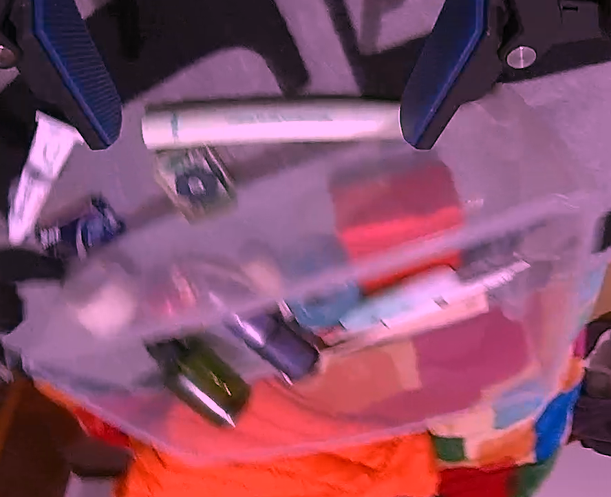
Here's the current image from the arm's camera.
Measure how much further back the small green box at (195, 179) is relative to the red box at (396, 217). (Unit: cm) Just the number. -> 3.7
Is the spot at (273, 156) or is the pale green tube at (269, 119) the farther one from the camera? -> spot at (273, 156)
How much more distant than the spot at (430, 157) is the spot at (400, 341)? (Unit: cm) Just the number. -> 12.3
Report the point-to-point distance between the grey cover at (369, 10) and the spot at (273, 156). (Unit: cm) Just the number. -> 7.7
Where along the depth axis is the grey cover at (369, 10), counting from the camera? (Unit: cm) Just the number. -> 14.0
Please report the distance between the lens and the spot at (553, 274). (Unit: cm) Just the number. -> 16.6
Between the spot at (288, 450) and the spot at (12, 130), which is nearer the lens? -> spot at (12, 130)
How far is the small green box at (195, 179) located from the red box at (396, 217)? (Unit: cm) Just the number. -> 8.9
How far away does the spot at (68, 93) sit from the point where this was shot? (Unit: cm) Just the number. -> 8.1
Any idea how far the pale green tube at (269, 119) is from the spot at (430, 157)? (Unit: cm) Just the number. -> 6.4
